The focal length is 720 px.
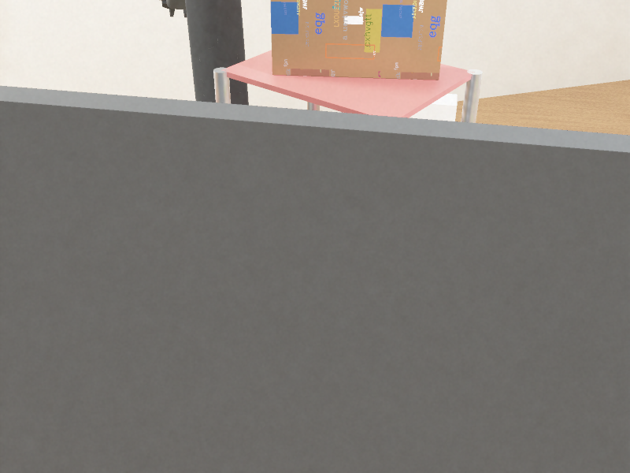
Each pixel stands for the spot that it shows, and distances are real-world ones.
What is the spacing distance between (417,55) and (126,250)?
53.3 centimetres

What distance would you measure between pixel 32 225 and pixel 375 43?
529 mm

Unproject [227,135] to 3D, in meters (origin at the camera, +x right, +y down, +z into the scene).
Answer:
(-0.045, -0.052, 0.372)

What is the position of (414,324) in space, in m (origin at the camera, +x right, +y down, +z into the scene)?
(0.058, 0.051, 0.417)

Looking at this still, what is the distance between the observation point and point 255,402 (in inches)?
18.73

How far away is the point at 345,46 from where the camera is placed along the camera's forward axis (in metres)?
0.851

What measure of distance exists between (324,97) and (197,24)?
0.286 meters

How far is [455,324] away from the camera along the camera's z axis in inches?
16.19

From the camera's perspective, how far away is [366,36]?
84.2 centimetres

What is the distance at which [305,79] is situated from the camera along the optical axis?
86.6 centimetres

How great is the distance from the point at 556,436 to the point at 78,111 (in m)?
0.339

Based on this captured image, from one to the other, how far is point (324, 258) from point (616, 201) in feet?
0.503

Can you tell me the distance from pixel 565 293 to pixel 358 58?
53.6cm

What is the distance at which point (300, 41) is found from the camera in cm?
85.1

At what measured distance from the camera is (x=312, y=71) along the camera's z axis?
34.24 inches

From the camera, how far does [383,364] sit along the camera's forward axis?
1.435ft

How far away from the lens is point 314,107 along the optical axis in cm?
106.8

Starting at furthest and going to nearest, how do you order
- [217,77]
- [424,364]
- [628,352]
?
[217,77] → [424,364] → [628,352]

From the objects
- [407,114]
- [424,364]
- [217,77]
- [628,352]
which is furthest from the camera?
[217,77]

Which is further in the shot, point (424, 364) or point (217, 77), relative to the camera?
point (217, 77)

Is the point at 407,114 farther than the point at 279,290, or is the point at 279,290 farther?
the point at 407,114

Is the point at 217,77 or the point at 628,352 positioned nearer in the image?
the point at 628,352

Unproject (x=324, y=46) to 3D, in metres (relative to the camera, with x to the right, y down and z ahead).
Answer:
(0.012, -0.224, 0.852)
